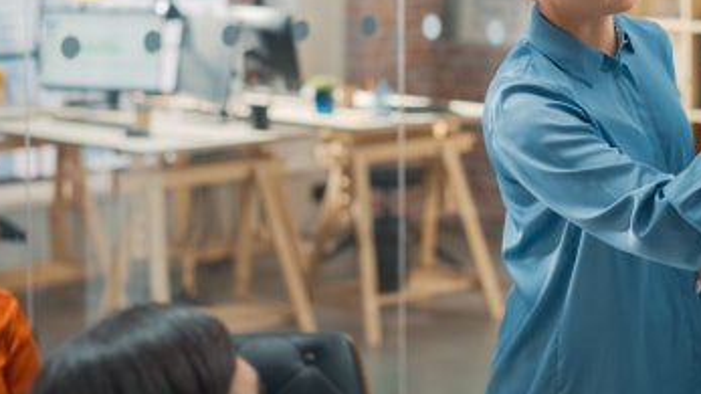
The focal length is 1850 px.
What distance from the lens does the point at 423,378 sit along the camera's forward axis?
5440 millimetres

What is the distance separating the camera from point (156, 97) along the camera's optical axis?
4961 millimetres

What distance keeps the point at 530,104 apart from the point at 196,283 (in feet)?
9.13

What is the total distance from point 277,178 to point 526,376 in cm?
262

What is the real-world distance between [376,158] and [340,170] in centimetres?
11

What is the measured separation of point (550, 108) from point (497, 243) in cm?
307

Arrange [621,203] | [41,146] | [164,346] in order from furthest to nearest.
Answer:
1. [41,146]
2. [621,203]
3. [164,346]

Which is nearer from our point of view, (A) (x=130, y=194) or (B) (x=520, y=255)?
(B) (x=520, y=255)

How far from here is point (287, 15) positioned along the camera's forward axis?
16.7ft

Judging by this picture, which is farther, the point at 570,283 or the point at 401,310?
the point at 401,310

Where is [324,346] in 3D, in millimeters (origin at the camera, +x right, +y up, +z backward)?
(-43, -246, -3059)

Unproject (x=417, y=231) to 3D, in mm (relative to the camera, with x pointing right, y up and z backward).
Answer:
(191, -99, -5301)

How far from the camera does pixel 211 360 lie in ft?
5.44

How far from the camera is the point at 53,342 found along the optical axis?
491 centimetres

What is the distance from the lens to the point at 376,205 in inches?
207

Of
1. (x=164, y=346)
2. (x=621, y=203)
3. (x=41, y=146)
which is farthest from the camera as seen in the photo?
(x=41, y=146)

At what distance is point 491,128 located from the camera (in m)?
2.53

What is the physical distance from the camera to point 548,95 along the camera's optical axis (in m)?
2.45

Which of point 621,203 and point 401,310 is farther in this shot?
point 401,310

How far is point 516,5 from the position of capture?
16.9 feet

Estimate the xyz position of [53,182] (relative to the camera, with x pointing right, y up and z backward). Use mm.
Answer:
(-765, 37, -4840)

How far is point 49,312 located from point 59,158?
401mm

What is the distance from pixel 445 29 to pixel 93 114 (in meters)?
1.02
